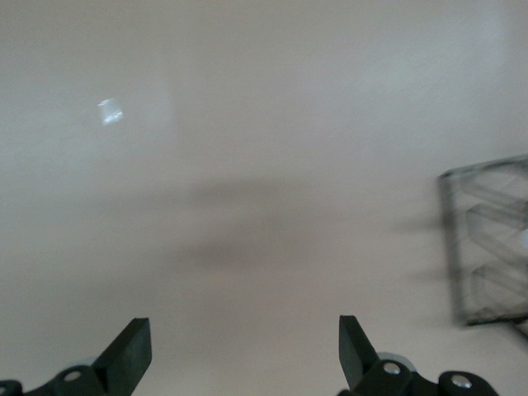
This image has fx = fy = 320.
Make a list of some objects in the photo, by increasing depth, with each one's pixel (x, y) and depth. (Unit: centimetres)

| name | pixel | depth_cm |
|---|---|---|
| black wire rack | [485, 205] | 42.7 |
| clear plastic piece | [110, 112] | 44.6 |

